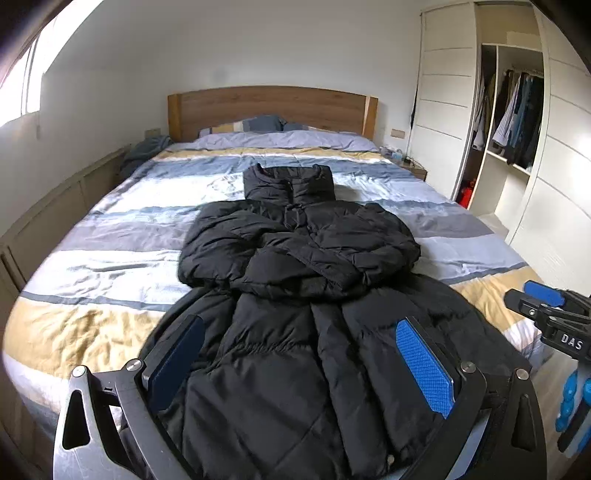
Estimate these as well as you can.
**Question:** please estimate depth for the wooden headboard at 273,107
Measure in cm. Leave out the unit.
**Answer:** 164.4

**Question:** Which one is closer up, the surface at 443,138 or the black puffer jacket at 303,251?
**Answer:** black puffer jacket at 303,251

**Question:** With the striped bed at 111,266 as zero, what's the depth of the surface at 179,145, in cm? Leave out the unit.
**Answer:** 102.2

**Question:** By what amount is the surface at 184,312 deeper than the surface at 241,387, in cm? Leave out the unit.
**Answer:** 8.9

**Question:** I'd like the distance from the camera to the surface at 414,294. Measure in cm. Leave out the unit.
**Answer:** 36.9

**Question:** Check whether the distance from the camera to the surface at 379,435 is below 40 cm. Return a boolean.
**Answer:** true

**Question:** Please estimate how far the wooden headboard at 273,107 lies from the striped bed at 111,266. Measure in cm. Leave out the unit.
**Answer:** 177.4

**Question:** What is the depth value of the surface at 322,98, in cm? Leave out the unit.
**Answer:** 165.6

